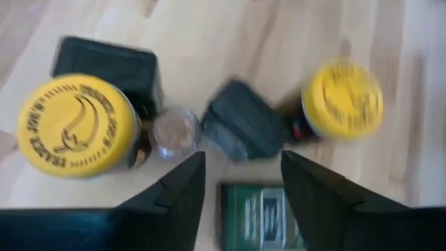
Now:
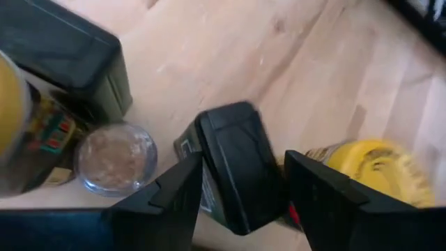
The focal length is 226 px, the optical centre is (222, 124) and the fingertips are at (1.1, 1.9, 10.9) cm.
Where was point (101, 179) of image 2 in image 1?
[172, 146]
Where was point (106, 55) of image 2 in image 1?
[151, 66]
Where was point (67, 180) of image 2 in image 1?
[145, 158]
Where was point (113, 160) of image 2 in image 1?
[175, 132]
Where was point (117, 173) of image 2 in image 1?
[180, 139]
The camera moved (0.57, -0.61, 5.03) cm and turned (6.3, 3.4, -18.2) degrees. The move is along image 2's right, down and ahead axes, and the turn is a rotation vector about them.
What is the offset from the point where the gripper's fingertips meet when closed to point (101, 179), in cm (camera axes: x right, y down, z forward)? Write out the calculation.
Same point in image 1: (172, 146)
Lens distortion: small
With the camera's turn undone = (172, 146) rotated by (-6.3, -3.4, 18.2) degrees = (149, 152)
Parallax in x = 149 - 101 = 48 px
Pixels from centre = 149 - 222 = -73 px
Depth = (focal length * move right - pixels from centre * move ahead) / parallax = (226 * 0.57 - (-73) * 5.03) / 48 = (128.82 - (-367.19)) / 48 = 496.01 / 48 = 10.3 cm
Right of the camera = (x - centre x) * depth / focal length = (101 - 222) * 10.3 / 226 = -5.5 cm
Down from the camera = (y - centre y) * depth / focal length = (179 - 124) * 10.3 / 226 = 2.5 cm
Offset = (right, down, depth) - fingertips = (-5.5, 2.5, 10.3) - (1.1, 1.9, 10.9) = (-6.6, 0.6, -0.6) cm
Is that point where the fingertips would close? no
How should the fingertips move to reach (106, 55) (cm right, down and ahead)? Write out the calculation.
Same point in image 1: (151, 66)
Lens distortion: small
With the camera's turn undone = (151, 66) rotated by (-6.3, -3.4, 18.2) degrees = (156, 70)
Parallax in x = 156 - 106 = 50 px
Pixels from centre = 156 - 222 = -66 px
Depth = (focal length * move right - pixels from centre * move ahead) / parallax = (226 * 0.57 - (-66) * 5.03) / 50 = (128.82 - (-331.98)) / 50 = 460.8 / 50 = 9.2 cm
Right of the camera = (x - centre x) * depth / focal length = (106 - 222) * 9.2 / 226 = -4.7 cm
Down from the camera = (y - centre y) * depth / focal length = (55 - 124) * 9.2 / 226 = -2.8 cm
Offset = (right, down, depth) - fingertips = (-4.7, -2.8, 9.2) - (1.1, 1.9, 10.9) = (-5.8, -4.7, -1.7) cm
Is that point where the fingertips would close? no
